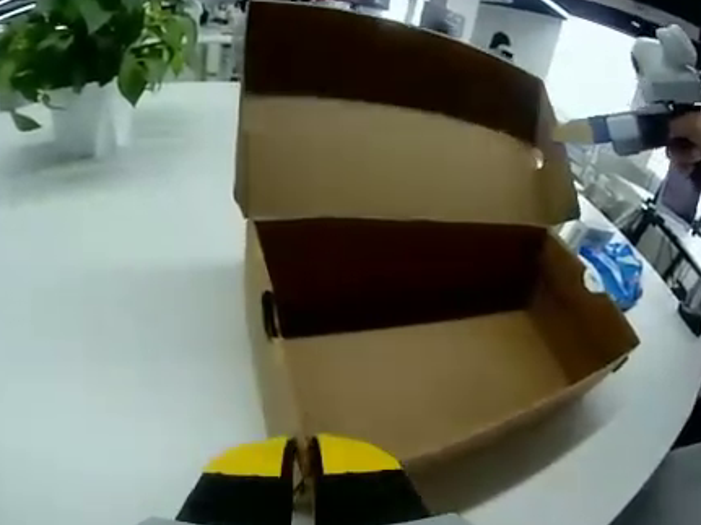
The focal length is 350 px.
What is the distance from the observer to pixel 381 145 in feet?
0.823

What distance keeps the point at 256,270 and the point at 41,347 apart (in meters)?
0.193

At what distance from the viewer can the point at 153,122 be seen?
0.551 metres

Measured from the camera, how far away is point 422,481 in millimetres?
184

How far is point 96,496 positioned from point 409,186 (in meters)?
0.300

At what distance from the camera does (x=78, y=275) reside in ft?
0.787

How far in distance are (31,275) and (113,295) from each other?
0.351 ft

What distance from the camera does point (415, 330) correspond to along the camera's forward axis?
0.264 meters

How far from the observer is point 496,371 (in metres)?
0.254

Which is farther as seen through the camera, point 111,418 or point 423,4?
point 423,4

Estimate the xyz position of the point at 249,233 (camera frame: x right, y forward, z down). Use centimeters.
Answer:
(-5.8, 19.4, -1.7)

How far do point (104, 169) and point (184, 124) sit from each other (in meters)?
0.219

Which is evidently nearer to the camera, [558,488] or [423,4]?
[558,488]

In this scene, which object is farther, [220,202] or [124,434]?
[220,202]

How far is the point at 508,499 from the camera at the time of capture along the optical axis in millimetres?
181

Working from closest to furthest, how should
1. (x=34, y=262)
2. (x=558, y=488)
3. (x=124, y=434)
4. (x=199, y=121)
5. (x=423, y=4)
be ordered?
1. (x=124, y=434)
2. (x=558, y=488)
3. (x=34, y=262)
4. (x=199, y=121)
5. (x=423, y=4)

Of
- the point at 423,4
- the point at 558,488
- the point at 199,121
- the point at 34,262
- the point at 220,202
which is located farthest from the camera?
the point at 423,4

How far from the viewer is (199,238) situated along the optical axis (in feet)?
1.040

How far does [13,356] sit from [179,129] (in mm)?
496

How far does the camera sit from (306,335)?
23.8cm

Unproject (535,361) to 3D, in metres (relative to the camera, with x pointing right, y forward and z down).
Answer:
(0.176, 0.279, 0.088)

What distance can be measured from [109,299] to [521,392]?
352mm

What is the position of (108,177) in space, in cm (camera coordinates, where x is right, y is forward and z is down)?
(-32.3, 37.2, -12.3)
